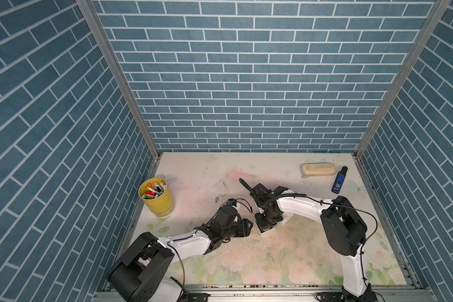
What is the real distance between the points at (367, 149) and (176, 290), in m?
1.165
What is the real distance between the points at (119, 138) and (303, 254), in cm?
92.9
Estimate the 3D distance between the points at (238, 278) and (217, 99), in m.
0.786
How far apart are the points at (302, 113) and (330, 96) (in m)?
0.144
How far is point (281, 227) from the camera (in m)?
0.949
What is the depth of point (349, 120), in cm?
110.1
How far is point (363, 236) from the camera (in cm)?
55.6
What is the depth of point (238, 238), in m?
0.912
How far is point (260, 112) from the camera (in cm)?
106.0
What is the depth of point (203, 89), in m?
0.967
